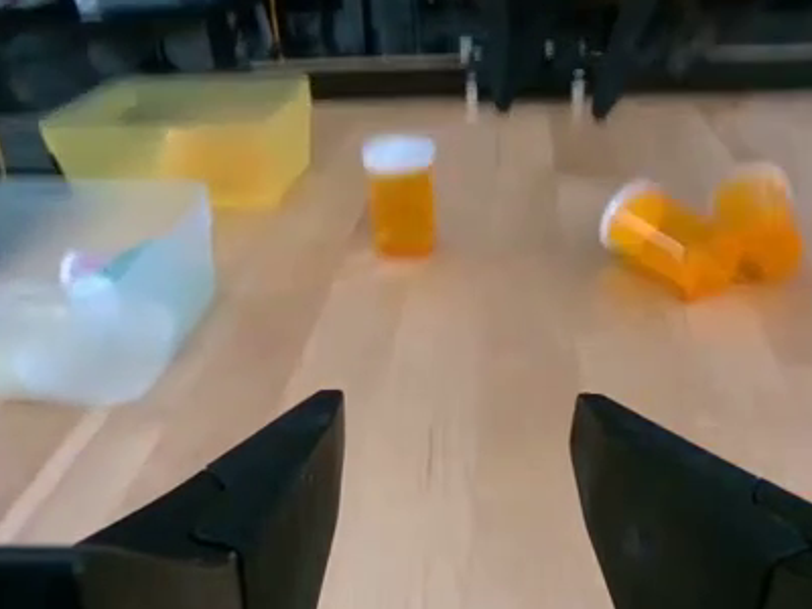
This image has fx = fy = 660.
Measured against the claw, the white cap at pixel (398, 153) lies left.
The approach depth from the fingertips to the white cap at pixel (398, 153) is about 30.4 cm.
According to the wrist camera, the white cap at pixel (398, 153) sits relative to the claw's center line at 1.0 cm up.
